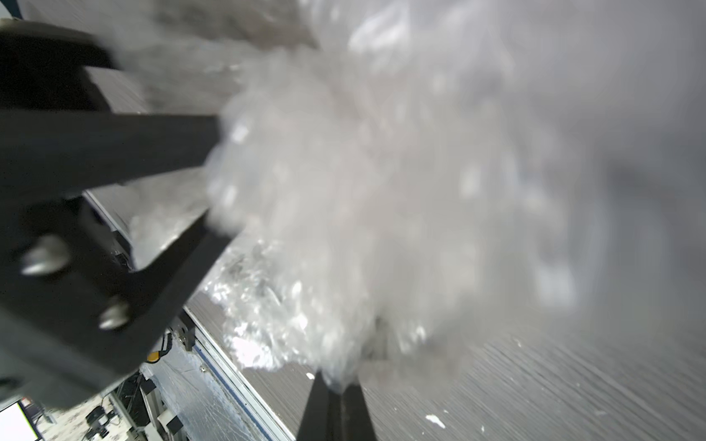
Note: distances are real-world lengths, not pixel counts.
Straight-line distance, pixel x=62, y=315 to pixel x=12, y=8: 473 mm.
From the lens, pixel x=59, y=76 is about 102 mm away.
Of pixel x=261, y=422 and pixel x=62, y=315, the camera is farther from pixel x=261, y=422.
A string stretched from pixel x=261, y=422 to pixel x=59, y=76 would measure 370 mm.
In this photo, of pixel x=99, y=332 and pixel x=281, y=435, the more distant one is pixel x=281, y=435.
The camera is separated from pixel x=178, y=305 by 83 mm.
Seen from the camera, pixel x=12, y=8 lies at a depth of 295 mm.
